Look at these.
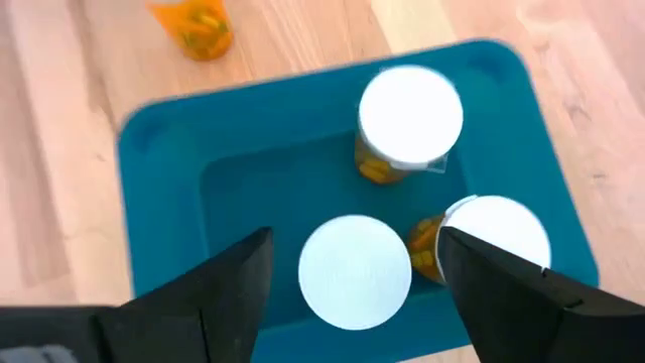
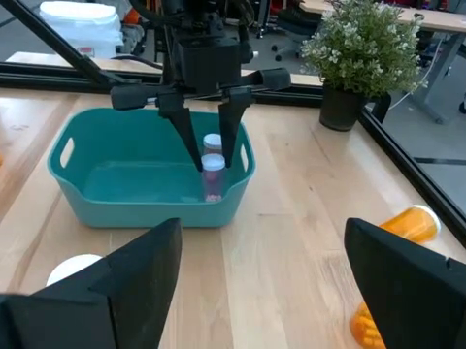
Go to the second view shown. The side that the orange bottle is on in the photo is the right.
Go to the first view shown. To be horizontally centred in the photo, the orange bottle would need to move right.
